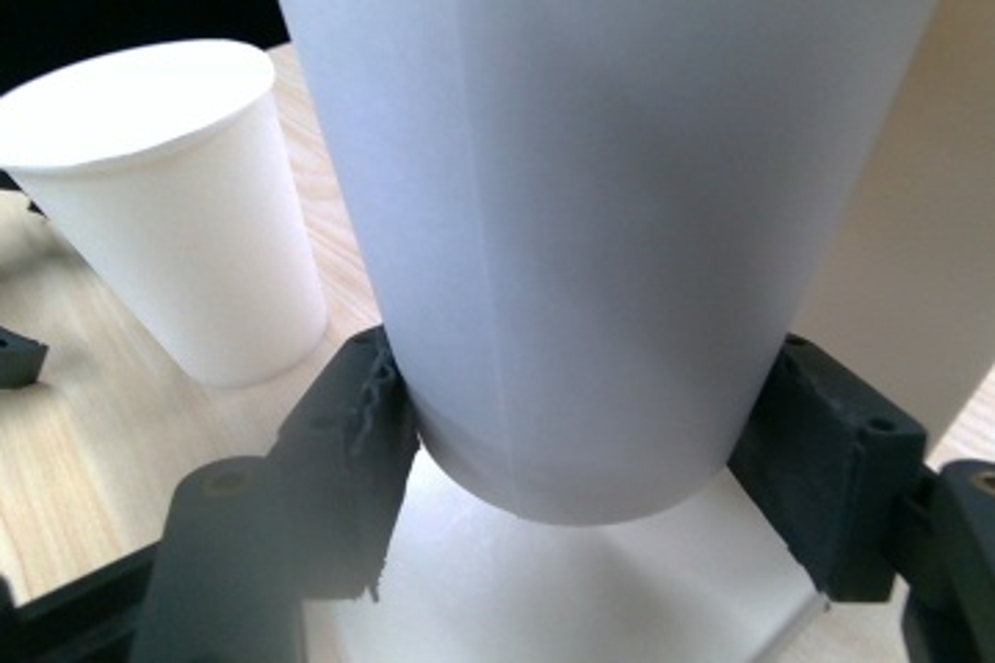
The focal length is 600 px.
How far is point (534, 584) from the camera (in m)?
0.141
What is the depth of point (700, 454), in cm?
7.7
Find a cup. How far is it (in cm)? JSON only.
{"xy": [134, 139], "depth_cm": 14.3}
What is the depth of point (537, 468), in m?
0.073
